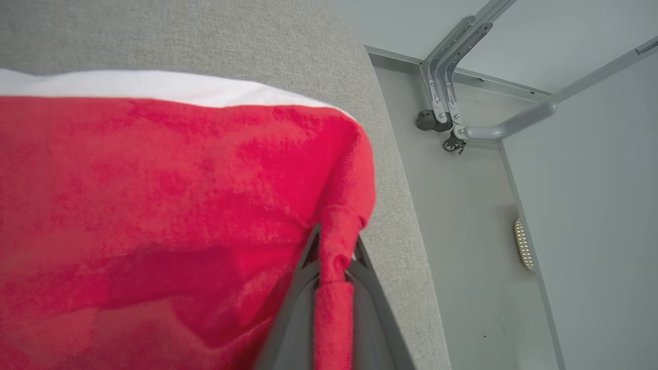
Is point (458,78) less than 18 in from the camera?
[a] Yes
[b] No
b
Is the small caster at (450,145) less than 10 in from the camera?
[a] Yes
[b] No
b
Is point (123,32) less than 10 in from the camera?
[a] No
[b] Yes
b
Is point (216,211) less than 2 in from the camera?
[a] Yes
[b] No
b
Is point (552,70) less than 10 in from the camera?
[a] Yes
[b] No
b
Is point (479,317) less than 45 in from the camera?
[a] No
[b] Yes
b
